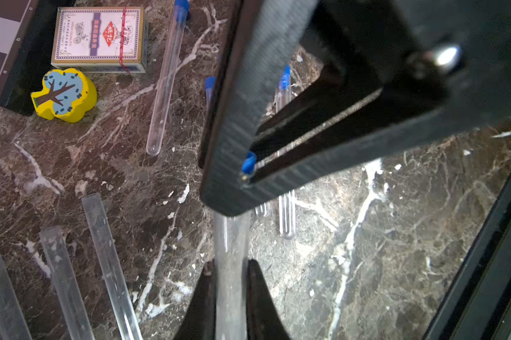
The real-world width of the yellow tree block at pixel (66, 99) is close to 5.7 centimetres.
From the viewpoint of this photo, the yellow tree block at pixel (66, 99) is 19.6 centimetres away.
